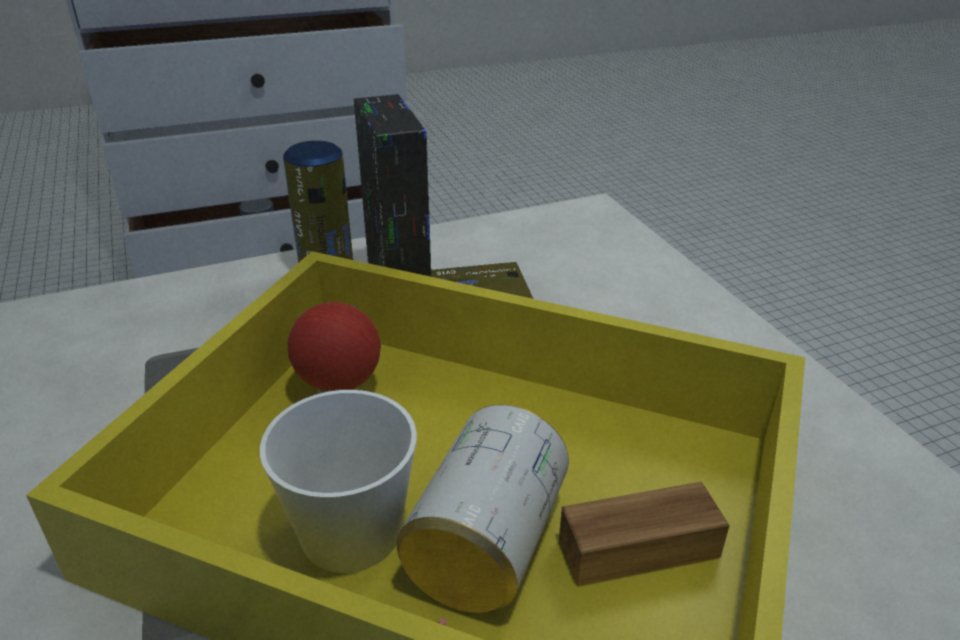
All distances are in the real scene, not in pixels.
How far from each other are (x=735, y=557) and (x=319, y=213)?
1.472ft

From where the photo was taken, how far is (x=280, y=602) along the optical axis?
0.393 metres

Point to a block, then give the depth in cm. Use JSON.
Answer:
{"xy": [641, 532], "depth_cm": 46.7}

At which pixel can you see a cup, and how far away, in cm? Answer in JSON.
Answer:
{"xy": [337, 461], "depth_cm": 51.6}

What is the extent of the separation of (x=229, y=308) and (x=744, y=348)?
0.458m

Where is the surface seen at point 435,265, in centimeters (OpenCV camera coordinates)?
(-4.5, -5.6, 79.7)

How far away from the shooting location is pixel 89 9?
1494mm

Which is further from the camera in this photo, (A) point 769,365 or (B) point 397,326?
(B) point 397,326

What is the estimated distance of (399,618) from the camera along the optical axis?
0.373 m

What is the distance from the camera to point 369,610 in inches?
14.82

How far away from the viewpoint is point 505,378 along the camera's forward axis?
0.640m

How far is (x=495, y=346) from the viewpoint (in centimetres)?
63.1

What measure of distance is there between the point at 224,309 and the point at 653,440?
408 mm

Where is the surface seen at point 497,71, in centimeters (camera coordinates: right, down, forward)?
(8.0, -113.1, 354.7)

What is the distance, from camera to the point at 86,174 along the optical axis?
2.583m

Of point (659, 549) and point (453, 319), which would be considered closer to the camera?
point (659, 549)

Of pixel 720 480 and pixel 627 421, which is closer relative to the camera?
pixel 720 480

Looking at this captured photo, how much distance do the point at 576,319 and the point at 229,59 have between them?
1194 mm

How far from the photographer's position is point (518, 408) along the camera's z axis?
1.628 ft
